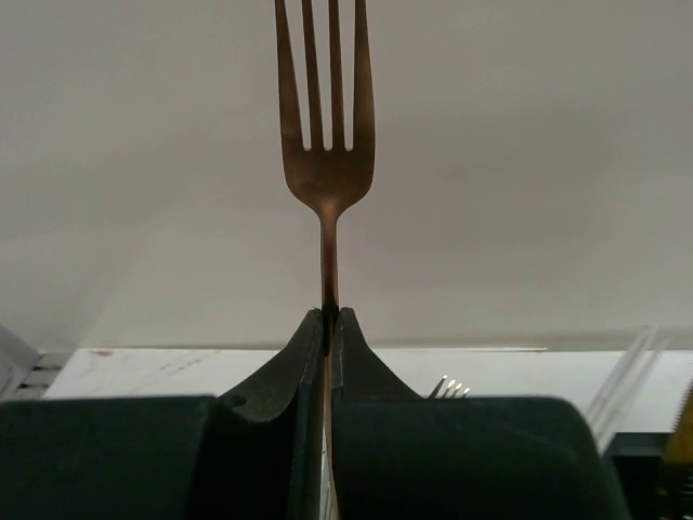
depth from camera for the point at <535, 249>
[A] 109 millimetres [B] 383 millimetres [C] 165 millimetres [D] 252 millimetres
B
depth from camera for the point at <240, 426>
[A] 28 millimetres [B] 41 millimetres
B
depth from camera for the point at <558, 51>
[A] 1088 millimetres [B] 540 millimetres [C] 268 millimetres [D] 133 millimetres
C
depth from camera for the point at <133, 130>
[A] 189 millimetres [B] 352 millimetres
B
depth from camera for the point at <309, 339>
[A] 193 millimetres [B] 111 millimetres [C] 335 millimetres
B
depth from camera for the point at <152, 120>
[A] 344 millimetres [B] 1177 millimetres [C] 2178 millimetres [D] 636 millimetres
A
